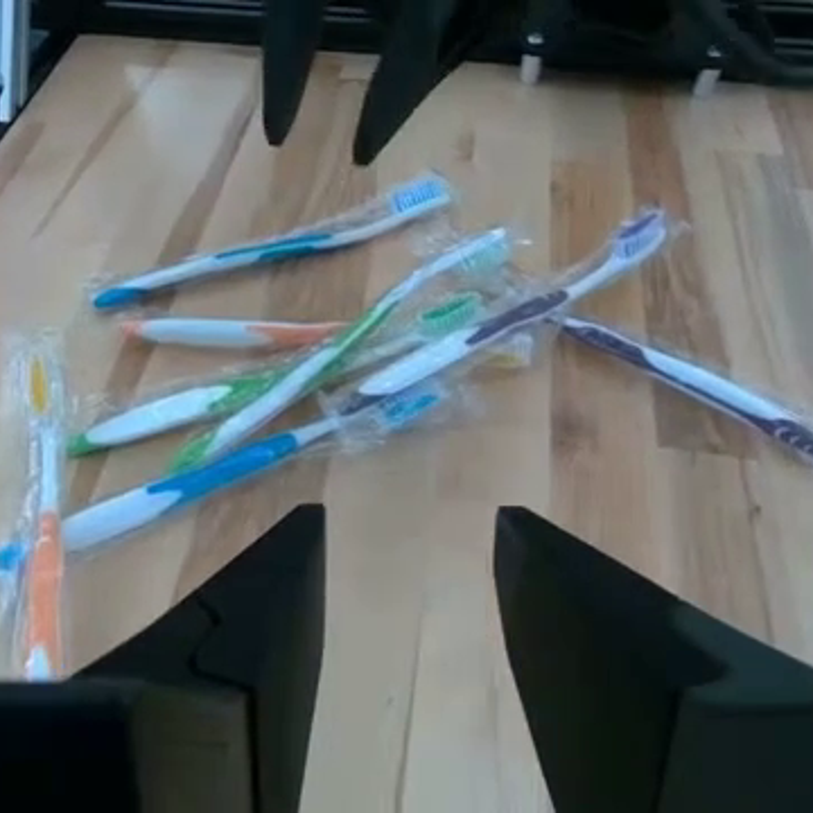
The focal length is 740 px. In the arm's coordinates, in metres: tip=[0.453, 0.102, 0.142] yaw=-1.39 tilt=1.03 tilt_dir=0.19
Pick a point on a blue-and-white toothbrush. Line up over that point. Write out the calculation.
Blue-and-white toothbrush: pixel (418, 199)
Going straight down, the gripper lands at: (382, 770)
Offset right in the image ~ 0.027 m
Offset up in the image ~ 0.265 m
Image right, in the arm's axes = (cos(yaw), sin(yaw)) = (cos(-1.39), sin(-1.39)) = (0.180, -0.984)
Image up, in the arm's axes = (-sin(yaw), cos(yaw)) = (0.984, 0.180)
Move = offset right * image right + offset up * image up = 0.027 * (0.180, -0.984) + 0.265 * (0.984, 0.180) = (0.266, 0.021) m
Goal = tip + move = (0.453, 0.102) + (0.266, 0.021) = (0.719, 0.123) m
Distance to move = sqrt(0.266**2 + 0.021**2) = 0.267 m
Lined up before moving (within 0.02 m)? 0.267 >= 0.02, so no
